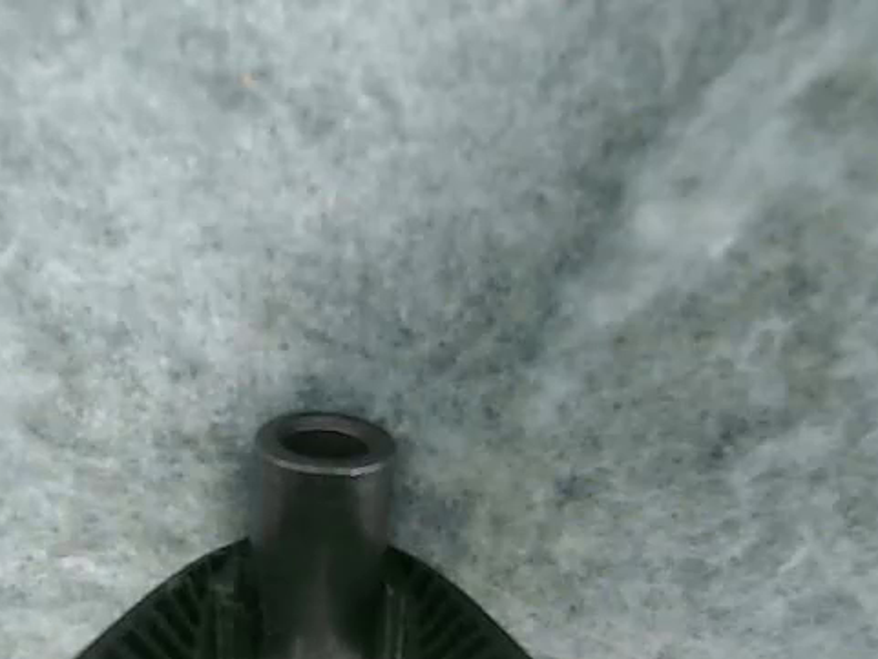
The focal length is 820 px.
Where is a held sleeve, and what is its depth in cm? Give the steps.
Position in the image: (324, 482)
Opposite edges: (253, 547), (382, 556)
Apparent span = √((382 - 253)² + (556 - 547)²) = 129 px
Physical span ≈ 1.7 cm
Distance = focal length × physical span / apparent span = 820 × 1.7 / 129 = 10.8 cm
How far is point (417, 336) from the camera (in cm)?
10.8
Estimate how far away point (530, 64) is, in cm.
9.4
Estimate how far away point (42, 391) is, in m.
0.112
